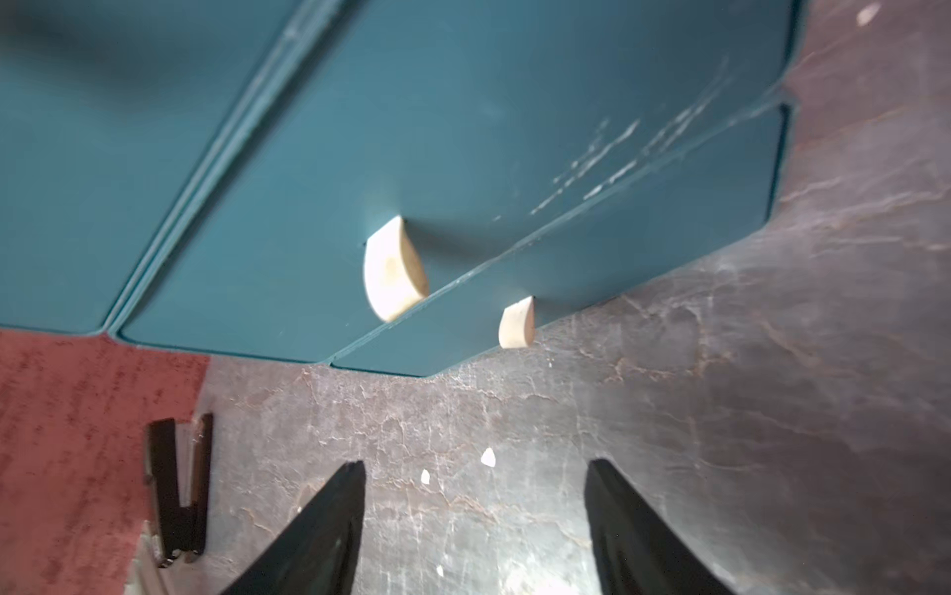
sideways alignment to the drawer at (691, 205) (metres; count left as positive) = -0.070
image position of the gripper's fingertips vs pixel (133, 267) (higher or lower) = lower
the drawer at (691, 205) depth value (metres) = 0.106
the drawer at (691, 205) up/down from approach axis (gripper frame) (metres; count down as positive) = -0.063
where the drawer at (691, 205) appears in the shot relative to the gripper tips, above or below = above
